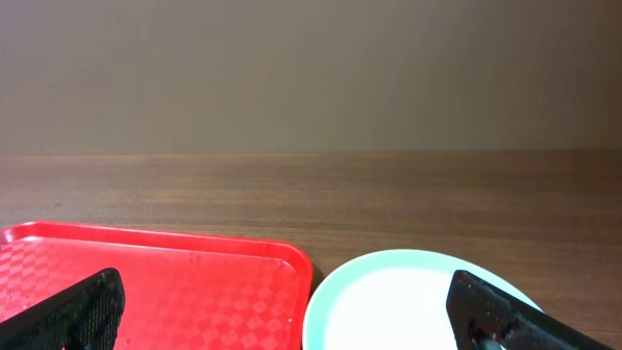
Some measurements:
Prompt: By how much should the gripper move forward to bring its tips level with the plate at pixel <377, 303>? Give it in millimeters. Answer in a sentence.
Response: It's 153 mm.

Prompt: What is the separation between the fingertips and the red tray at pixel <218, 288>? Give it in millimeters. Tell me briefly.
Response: About 270 mm from the red tray.

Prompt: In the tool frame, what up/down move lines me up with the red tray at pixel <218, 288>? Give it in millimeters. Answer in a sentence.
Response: You'd move 186 mm down.

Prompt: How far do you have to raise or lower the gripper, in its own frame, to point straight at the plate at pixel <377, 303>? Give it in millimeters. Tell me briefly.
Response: 173 mm down in the wrist view.

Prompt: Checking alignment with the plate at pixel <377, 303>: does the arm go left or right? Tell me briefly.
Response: From what I can see, right.

